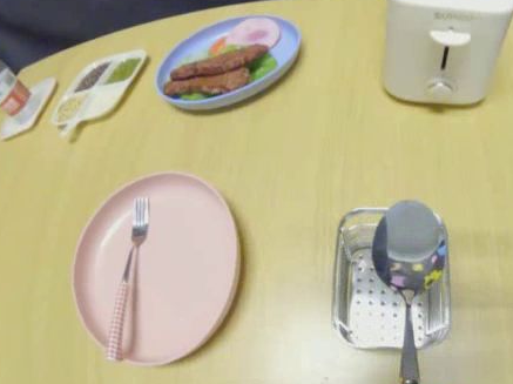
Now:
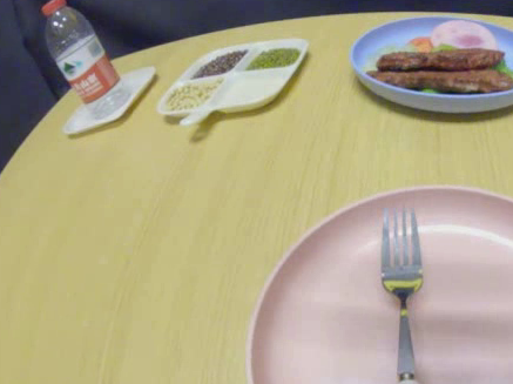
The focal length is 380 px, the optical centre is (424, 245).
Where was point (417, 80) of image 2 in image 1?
[188, 87]
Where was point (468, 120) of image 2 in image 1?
[222, 112]
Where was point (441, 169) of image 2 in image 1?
[185, 155]
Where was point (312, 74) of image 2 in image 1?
[143, 81]
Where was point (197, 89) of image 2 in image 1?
[74, 102]
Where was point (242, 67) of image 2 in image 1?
[103, 80]
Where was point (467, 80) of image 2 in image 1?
[217, 84]
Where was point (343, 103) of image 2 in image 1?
[152, 107]
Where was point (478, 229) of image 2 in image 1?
[183, 197]
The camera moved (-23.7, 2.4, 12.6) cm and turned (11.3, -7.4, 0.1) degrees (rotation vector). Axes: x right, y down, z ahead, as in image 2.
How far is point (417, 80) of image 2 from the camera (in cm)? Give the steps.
Match in image 1: (188, 87)
Lens distortion: too large to triangulate
Depth ≈ 30.8 cm
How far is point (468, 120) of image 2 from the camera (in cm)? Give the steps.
Match in image 1: (222, 112)
Lens distortion: too large to triangulate
Depth ≈ 31.8 cm
